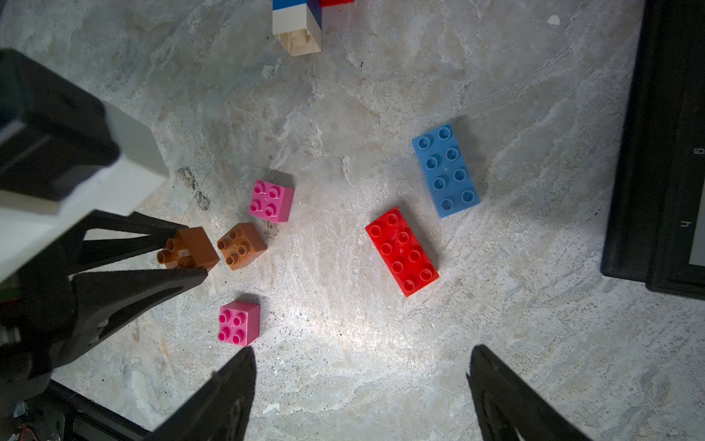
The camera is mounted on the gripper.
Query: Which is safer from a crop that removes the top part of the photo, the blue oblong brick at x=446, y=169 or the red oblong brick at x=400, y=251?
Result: the red oblong brick
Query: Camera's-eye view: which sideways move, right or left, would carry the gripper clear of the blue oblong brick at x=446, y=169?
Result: left
